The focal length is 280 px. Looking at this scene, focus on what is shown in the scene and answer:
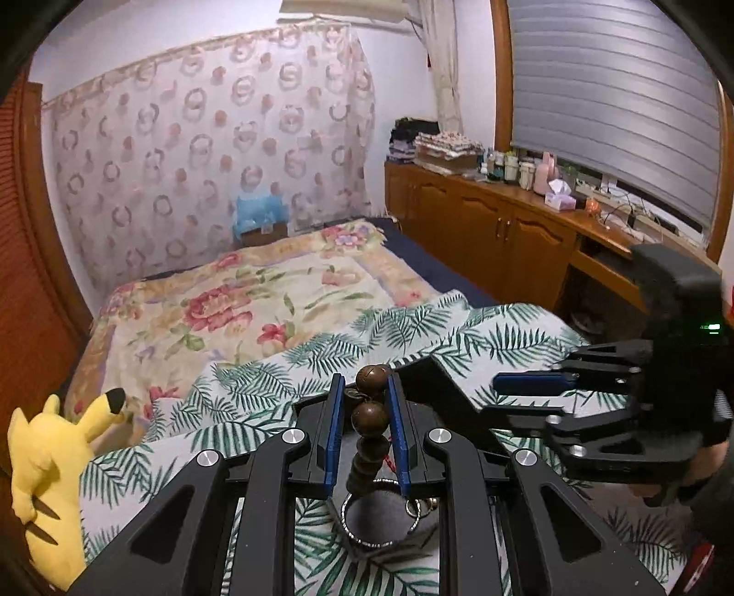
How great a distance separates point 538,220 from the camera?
1.063 meters

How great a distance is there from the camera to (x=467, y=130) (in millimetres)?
1618

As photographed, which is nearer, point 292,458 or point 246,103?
point 292,458

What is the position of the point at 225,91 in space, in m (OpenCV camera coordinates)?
(-0.881, -1.377, 1.181)

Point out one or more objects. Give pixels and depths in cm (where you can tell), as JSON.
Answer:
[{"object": "bangle", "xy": [380, 513]}, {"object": "box", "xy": [440, 389], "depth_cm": 23.8}, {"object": "wooden cabinet", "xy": [495, 229], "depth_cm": 131.1}, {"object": "yellow plush toy", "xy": [50, 477]}, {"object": "wooden bead bracelet", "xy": [369, 415]}, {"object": "small ring", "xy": [413, 506]}]

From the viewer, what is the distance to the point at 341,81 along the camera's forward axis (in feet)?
4.759

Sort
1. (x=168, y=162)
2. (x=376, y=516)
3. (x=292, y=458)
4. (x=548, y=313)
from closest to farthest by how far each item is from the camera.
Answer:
(x=292, y=458) → (x=376, y=516) → (x=548, y=313) → (x=168, y=162)

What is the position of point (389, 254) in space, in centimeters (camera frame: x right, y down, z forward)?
(9.7, -24.5, 117.2)

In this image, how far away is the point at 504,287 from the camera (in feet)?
4.538

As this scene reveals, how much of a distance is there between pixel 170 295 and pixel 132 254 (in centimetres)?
96.7

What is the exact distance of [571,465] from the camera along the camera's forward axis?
94 millimetres

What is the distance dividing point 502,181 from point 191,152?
192.0cm

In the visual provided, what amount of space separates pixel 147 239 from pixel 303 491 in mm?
2059

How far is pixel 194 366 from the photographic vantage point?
670 mm

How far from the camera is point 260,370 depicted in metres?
0.645

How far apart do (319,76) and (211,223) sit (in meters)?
1.245

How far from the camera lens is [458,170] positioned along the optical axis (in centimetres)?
146.8

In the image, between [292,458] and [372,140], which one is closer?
[292,458]
